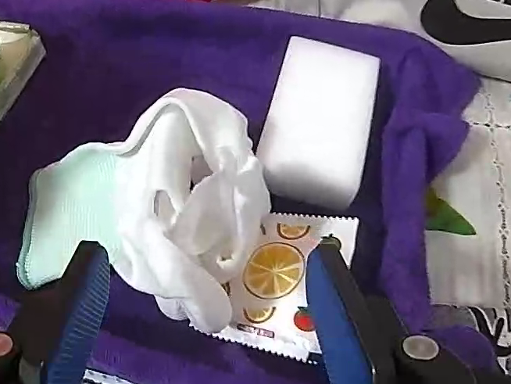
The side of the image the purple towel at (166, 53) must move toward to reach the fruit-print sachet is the right.
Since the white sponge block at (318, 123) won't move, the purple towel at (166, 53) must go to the right in the image to meet it.
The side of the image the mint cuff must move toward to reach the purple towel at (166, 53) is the right.
